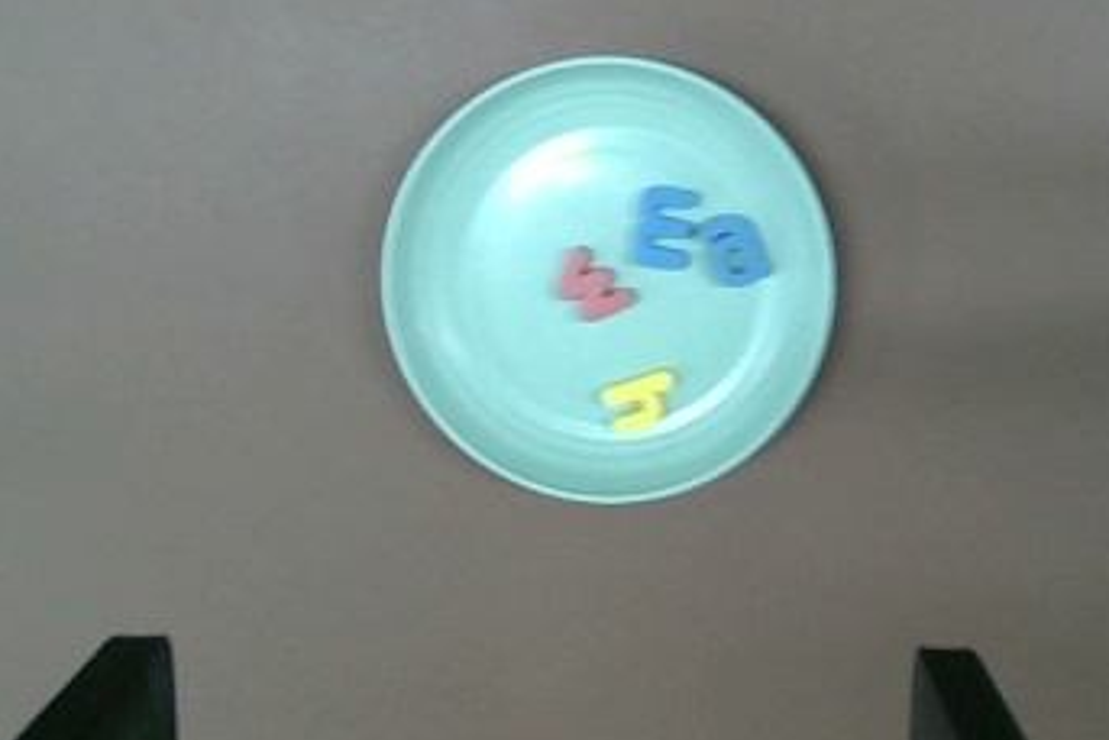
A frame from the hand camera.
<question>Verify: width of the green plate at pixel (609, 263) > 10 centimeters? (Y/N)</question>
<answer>Y.</answer>
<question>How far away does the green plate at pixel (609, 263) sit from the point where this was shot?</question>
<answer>57.7 centimeters.</answer>
